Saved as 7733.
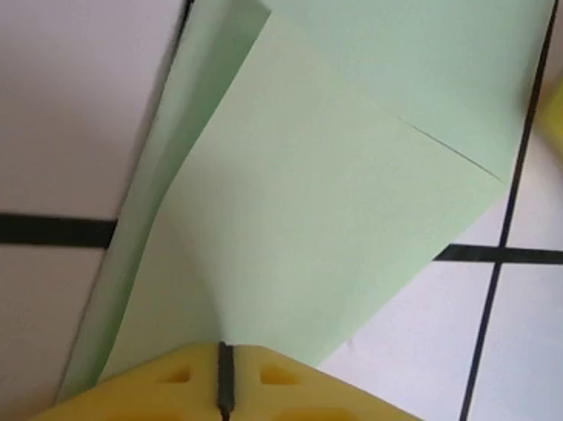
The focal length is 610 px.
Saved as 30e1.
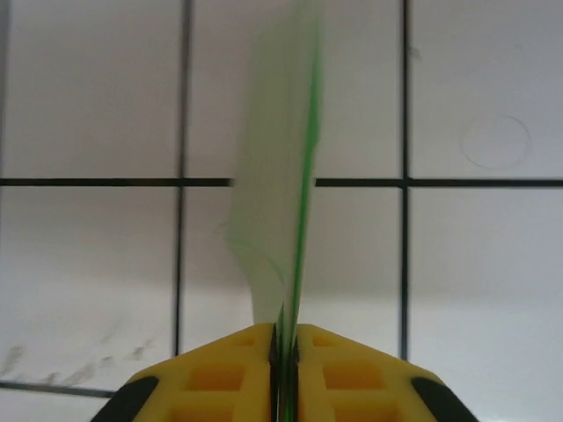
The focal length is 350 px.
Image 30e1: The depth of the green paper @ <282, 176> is 15.6 centimeters.
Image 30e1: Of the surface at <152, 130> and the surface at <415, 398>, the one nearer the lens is the surface at <415, 398>.
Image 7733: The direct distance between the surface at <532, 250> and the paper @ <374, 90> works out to 8.1 centimeters.
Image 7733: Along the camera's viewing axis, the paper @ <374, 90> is 10.9 centimeters out.
